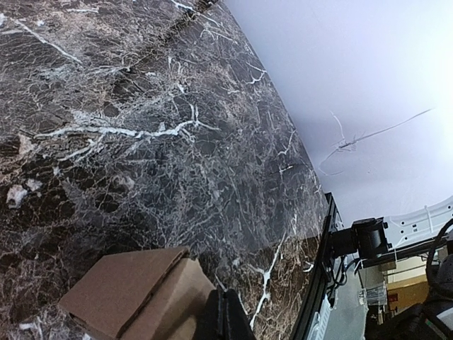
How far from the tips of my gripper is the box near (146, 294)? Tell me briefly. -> Looks like 33 mm.
